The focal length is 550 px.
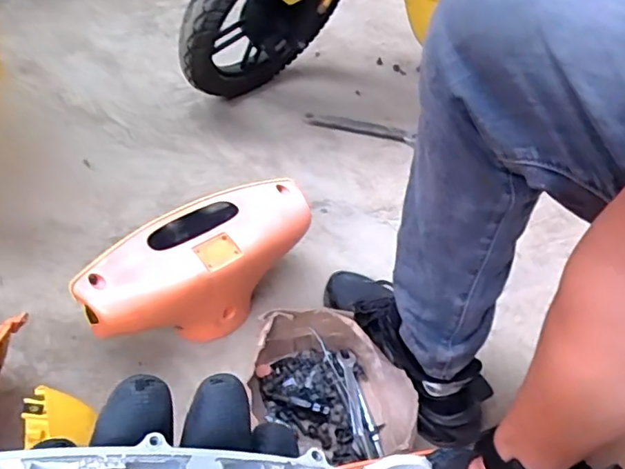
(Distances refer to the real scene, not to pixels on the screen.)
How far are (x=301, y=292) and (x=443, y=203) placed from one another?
0.360 metres

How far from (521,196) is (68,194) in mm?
738

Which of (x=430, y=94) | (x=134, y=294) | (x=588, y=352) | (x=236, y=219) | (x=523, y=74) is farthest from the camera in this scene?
(x=236, y=219)

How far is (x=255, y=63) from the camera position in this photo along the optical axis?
3.733ft

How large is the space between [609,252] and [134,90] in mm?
1058

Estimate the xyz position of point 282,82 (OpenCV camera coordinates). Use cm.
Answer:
(-6.6, -33.6, 120.5)

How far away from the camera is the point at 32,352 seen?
694 millimetres

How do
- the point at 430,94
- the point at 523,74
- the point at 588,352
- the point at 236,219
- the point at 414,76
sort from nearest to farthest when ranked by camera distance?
the point at 588,352
the point at 523,74
the point at 430,94
the point at 236,219
the point at 414,76

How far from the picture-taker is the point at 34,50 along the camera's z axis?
1.260 m

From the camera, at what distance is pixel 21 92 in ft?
3.559

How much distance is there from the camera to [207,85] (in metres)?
1.070

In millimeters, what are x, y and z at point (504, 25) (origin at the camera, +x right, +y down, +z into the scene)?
(124, -135, 353)

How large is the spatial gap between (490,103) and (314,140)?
2.289 feet

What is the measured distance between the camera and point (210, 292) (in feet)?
2.124

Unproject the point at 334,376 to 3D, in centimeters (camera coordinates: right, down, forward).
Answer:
(2.8, 17.9, 68.7)

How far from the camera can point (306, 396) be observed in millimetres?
663

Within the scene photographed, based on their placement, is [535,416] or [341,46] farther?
[341,46]

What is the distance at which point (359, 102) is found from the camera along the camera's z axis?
3.832 feet

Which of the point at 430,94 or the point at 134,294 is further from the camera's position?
the point at 134,294

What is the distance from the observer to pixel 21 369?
68.1 centimetres

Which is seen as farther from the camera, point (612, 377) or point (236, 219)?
point (236, 219)

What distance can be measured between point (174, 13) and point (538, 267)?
1.133 metres

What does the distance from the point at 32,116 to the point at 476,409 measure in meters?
0.923
